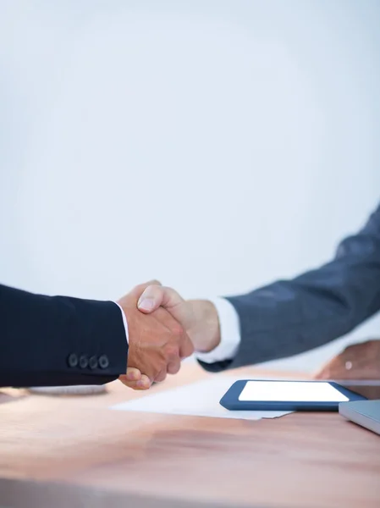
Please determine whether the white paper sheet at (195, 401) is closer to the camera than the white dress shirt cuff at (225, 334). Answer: Yep.
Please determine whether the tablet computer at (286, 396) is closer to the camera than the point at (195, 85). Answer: Yep.
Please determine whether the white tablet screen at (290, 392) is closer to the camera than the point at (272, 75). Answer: Yep.
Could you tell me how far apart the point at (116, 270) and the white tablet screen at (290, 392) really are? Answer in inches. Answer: 26.0 inches.
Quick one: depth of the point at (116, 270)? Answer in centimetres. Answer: 183.0 centimetres.
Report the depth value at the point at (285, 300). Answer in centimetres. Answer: 164.0 centimetres.
